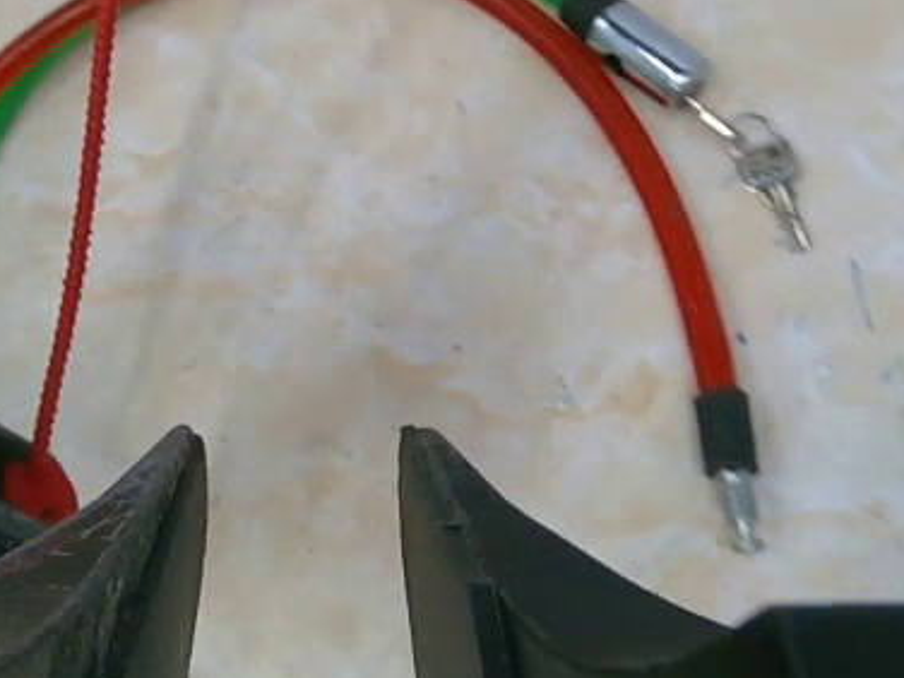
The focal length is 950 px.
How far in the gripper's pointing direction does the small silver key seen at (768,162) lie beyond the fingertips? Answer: approximately 164 millimetres
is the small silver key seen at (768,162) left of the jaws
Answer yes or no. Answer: no
